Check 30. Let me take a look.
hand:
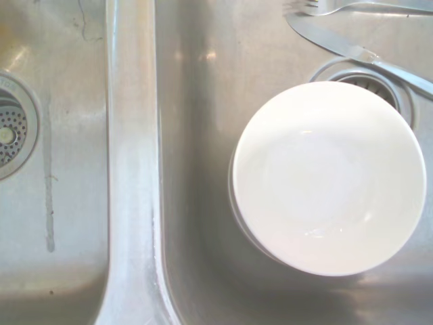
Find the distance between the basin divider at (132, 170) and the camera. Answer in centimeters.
about 23.4cm
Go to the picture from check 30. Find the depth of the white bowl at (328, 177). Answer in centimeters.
about 35.5cm
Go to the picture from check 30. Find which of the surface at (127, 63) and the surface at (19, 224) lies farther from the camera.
the surface at (19, 224)
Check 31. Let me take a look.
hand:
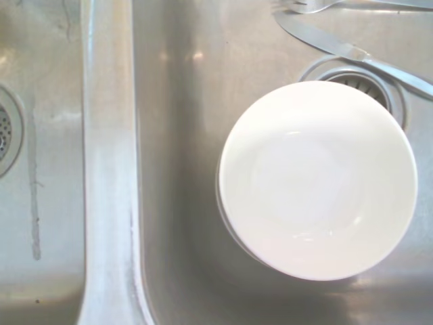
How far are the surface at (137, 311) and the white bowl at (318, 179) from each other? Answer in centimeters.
about 19.4cm
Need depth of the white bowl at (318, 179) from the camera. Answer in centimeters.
about 34.9cm
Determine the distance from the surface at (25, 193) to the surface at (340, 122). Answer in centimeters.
about 31.7cm
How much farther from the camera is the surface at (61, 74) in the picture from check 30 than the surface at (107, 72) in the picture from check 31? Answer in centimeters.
20.6cm
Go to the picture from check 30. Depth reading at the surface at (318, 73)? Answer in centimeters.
about 43.5cm
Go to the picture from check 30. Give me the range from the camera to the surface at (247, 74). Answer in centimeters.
about 43.5cm
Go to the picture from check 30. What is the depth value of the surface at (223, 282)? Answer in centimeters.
about 40.2cm
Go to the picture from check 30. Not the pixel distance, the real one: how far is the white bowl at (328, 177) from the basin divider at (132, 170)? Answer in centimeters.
about 18.8cm
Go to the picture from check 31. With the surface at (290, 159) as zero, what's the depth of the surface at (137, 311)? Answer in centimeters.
about -12.9cm
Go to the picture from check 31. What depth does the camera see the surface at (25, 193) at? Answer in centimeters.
about 41.9cm
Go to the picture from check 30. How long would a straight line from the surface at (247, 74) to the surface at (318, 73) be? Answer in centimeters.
about 7.5cm
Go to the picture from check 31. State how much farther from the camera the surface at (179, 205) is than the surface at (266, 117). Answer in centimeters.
about 7.5cm
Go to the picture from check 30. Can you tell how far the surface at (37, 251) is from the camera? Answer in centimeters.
about 42.4cm
